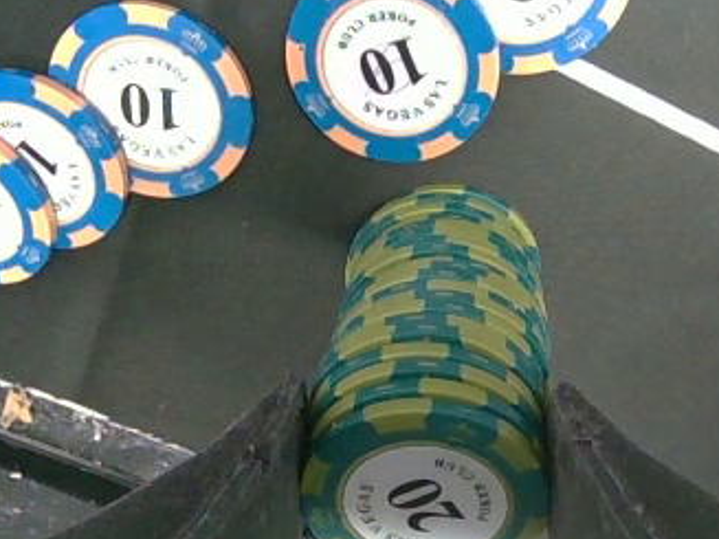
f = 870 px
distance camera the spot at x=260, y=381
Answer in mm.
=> 212 mm.
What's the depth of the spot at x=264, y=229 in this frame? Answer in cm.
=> 19 cm.
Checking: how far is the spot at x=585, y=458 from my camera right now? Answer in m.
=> 0.11 m.
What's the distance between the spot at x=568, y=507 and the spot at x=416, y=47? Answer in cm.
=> 9 cm.
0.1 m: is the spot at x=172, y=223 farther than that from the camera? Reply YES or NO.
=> YES.
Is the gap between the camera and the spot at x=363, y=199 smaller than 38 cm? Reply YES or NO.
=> YES.
